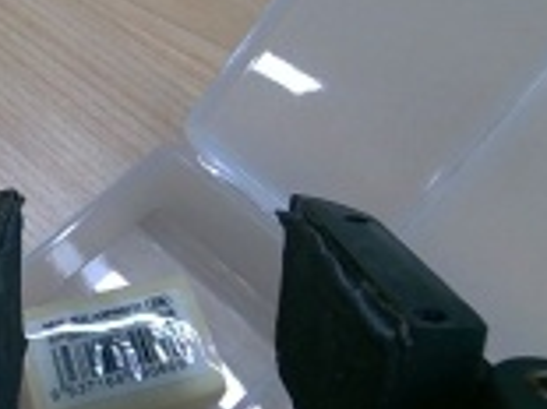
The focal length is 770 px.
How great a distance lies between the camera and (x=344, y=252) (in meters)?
0.090

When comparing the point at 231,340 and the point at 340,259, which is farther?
the point at 231,340

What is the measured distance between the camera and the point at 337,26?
0.143 meters

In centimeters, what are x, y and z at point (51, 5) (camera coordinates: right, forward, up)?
(-5.4, 18.2, 4.9)

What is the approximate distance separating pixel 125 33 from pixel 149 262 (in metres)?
0.062

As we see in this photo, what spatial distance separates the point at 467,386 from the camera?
7.8 cm

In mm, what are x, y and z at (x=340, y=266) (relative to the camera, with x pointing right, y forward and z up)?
(7, 89, -7)

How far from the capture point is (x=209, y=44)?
0.618 feet

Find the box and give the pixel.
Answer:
(474, 163)

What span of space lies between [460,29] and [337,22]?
2.0 centimetres

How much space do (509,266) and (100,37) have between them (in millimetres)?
103

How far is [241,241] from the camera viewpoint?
0.161m

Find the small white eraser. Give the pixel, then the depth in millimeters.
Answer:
(125, 379), 127 millimeters

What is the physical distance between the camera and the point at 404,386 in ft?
0.253

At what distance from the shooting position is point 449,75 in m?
0.140

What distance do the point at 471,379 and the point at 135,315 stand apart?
0.226 feet

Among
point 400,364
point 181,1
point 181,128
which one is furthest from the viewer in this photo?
point 181,1

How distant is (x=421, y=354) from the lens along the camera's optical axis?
7.6 centimetres

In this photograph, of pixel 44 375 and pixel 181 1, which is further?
pixel 181 1
